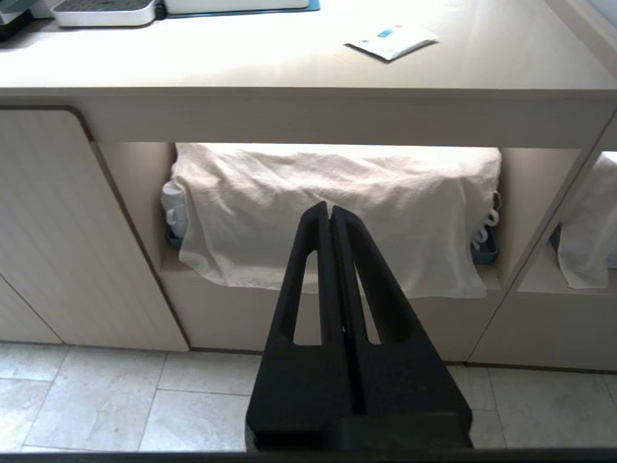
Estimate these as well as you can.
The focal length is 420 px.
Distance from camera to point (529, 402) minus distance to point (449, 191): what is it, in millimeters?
around 301 millimetres
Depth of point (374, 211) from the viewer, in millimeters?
around 934 millimetres
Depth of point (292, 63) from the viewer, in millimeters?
around 662 millimetres
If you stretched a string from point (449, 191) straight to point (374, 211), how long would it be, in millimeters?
around 163 millimetres
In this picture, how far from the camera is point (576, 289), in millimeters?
around 978 millimetres
